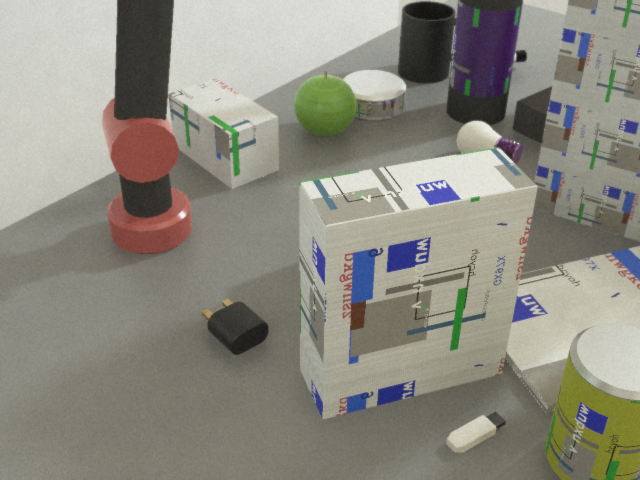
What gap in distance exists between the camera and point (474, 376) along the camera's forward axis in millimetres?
708

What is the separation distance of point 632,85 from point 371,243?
0.362m

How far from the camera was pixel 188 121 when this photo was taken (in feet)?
3.174

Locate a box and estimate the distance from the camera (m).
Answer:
(409,277), 0.617 m

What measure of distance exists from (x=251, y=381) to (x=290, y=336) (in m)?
0.063

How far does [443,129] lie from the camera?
3.487ft

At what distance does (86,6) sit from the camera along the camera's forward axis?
1042 millimetres

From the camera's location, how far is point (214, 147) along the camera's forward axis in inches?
37.06

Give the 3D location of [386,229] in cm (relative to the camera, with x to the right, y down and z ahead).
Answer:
(4.6, -0.7, 58.3)

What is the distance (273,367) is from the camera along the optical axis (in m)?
0.723

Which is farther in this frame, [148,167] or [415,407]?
[148,167]

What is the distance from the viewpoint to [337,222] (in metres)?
0.567

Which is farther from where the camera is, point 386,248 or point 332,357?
point 332,357

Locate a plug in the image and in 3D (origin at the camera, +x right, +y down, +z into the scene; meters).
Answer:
[474,432], at (0.119, 0.149, 0.655)

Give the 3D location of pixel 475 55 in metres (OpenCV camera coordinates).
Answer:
(0.186, -0.221, 1.018)

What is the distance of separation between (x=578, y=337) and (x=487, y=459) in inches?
4.83

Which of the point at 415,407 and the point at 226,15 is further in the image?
the point at 226,15

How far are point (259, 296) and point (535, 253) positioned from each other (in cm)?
28.3

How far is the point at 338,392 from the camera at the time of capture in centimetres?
66.3
